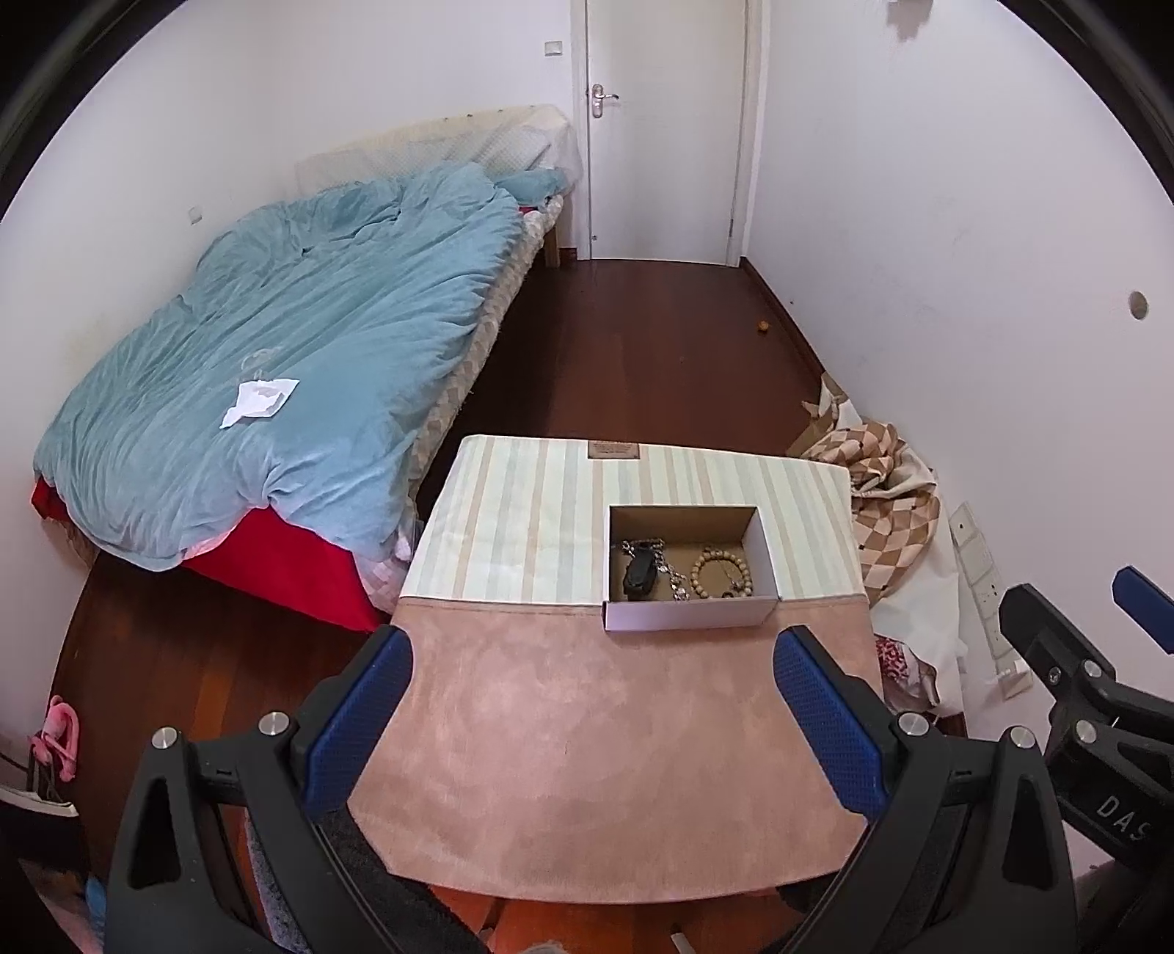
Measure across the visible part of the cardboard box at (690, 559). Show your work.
Physical size ≈ 13.8 cm
Opposite edges: (690, 506), (690, 629)
Size in the image = 629 − 506 = 123 px
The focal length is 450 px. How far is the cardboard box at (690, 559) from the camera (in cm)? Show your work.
Distance from the camera = focal length × physical size ÷ size in the image = 450 × 13.8 ÷ 123 = 50.5 cm
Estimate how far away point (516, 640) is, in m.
0.467
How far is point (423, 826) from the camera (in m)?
0.326
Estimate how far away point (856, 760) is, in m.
0.065
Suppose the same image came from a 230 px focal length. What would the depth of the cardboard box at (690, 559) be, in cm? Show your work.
Distance from the camera = focal length × physical size ÷ size in the image = 230 × 13.8 ÷ 123 = 25.8 cm
